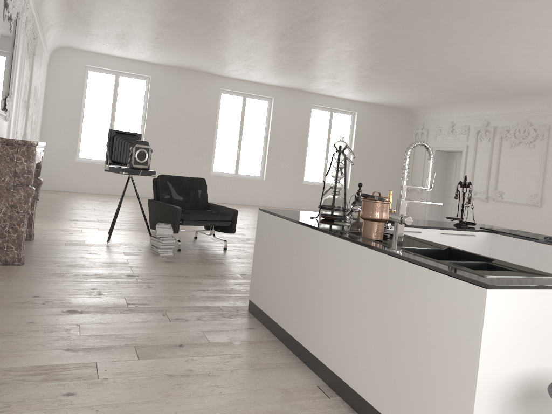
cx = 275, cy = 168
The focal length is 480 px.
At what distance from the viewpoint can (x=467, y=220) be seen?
14.3 metres

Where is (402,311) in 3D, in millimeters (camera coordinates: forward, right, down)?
(2264, 601, 679)

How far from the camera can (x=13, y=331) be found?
309 cm

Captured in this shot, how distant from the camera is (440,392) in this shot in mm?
1998

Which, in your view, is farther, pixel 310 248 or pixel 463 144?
pixel 463 144

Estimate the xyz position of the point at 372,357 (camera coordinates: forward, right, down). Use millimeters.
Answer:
(2441, 493, 967)

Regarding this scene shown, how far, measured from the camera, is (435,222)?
180 inches

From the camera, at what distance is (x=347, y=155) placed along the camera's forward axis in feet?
53.9

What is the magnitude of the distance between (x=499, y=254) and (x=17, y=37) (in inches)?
238

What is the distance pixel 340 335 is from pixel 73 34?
34.8ft

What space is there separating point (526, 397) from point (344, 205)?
1881 mm

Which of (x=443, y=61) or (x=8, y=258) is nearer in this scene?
(x=8, y=258)

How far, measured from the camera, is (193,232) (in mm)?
8083

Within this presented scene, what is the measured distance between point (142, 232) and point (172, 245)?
1623 millimetres

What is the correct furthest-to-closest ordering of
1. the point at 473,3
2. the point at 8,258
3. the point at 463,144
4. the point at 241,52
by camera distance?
the point at 463,144
the point at 241,52
the point at 473,3
the point at 8,258

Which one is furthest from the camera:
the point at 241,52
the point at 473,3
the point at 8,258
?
the point at 241,52

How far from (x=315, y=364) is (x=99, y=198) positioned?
10.1 m

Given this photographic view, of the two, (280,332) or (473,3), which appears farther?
(473,3)

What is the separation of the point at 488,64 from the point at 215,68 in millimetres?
7056

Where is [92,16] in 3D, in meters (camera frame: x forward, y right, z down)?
(9.40, -3.62, -3.01)

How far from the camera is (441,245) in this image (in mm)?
2856

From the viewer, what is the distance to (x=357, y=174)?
16.4 meters

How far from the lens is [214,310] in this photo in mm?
3976
